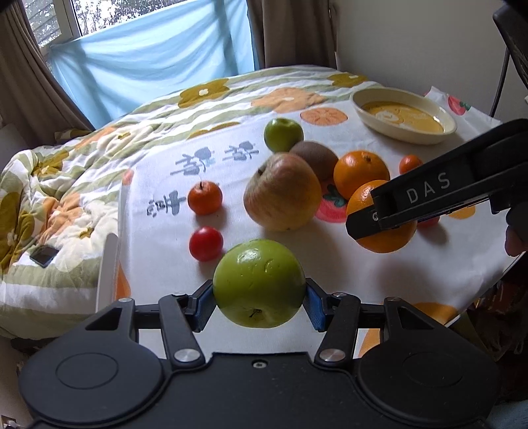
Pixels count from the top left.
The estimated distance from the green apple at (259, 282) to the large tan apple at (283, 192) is 3.9in.
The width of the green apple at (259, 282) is 1.9in.
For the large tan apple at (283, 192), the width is 2.5in.
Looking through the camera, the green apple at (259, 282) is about 4.5in away.
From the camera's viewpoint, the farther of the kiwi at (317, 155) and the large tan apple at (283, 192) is the kiwi.
